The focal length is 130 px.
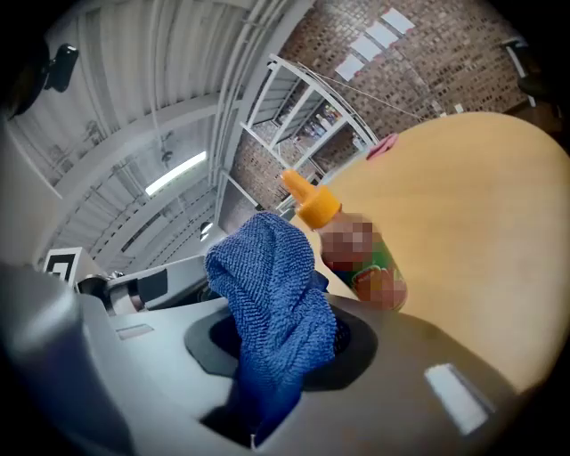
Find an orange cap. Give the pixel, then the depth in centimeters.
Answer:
[319,207], 8.5 centimeters

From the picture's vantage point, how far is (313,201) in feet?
0.28

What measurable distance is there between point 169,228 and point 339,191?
5.13m

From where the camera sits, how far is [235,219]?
17.519 feet

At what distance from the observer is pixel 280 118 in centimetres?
184.4

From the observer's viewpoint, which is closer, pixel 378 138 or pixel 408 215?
pixel 408 215

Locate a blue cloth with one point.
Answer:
[271, 302]

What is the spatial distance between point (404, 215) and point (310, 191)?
21.6 centimetres

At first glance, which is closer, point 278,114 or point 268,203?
point 278,114

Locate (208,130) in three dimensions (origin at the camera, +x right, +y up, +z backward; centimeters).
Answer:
(-159.9, 201.7, -226.1)

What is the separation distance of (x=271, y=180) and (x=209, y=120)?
181.2cm

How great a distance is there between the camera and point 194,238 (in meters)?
4.58

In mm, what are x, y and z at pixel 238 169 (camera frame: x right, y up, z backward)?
(-1209, 1469, -3248)

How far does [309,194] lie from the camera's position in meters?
0.09

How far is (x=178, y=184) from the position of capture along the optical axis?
258.8 centimetres

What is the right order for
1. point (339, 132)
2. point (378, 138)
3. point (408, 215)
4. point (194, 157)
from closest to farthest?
point (408, 215) < point (378, 138) < point (339, 132) < point (194, 157)

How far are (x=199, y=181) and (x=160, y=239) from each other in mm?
2329

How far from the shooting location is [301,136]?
1.91m

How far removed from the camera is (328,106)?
106.8 centimetres
